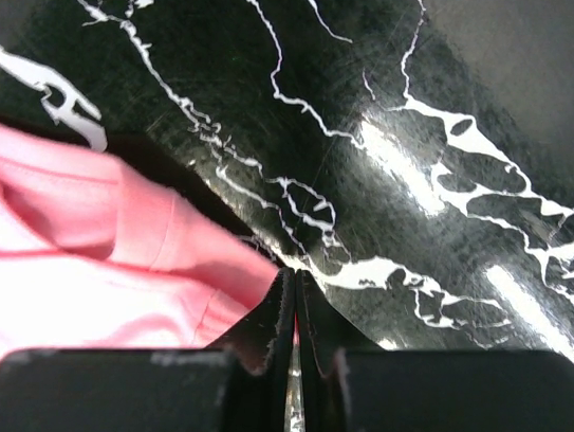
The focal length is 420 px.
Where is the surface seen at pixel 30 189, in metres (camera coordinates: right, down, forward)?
(-0.087, -0.009, 0.142)

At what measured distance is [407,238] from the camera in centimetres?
15.3

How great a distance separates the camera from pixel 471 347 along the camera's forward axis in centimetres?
17.8

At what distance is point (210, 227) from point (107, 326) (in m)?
0.060

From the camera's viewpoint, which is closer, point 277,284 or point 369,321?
point 277,284

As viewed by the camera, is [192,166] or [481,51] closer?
[481,51]

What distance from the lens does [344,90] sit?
12.9 cm

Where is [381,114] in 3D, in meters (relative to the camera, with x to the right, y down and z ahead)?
(0.030, -0.032, 0.132)

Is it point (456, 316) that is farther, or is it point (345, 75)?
point (456, 316)

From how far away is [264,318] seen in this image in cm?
9.8

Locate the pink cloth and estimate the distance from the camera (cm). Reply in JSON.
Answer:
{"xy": [85, 265], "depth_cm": 15.0}

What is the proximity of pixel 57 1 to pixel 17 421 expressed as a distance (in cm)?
12.6

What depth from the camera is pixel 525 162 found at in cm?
13.8

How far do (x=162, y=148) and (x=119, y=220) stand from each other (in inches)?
1.13

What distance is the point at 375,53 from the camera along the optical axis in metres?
0.124

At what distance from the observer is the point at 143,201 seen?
5.54 inches

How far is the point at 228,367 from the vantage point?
3.5 cm

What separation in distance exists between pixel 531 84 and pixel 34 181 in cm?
16.4
